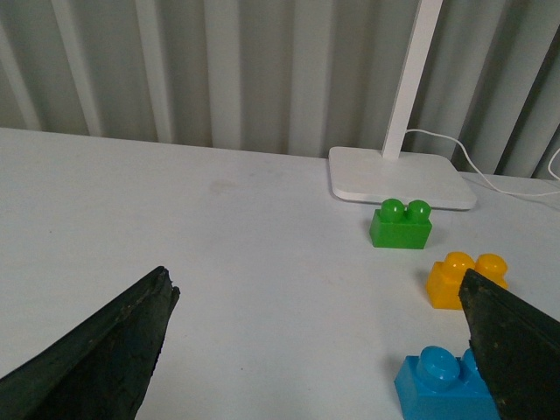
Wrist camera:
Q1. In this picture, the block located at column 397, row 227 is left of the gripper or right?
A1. right

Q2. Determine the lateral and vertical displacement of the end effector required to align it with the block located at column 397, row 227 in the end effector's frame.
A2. right by 13.7 cm; down by 16.3 cm

